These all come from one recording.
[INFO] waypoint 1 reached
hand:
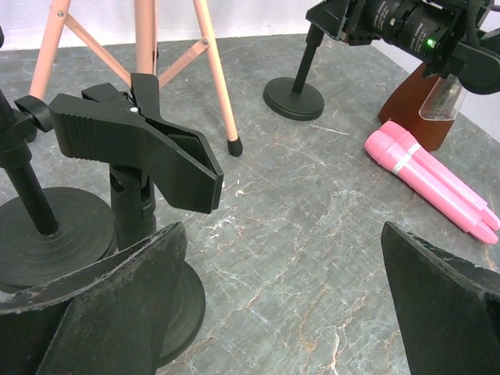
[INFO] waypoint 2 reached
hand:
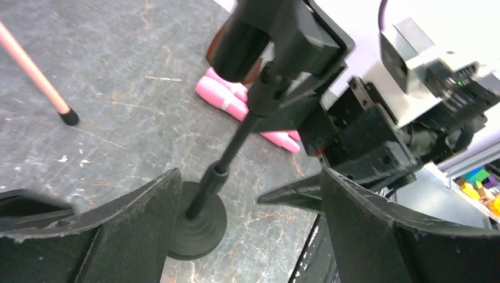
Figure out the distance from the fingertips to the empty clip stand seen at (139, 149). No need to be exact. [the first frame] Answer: about 72 mm
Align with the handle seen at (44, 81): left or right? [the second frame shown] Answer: left
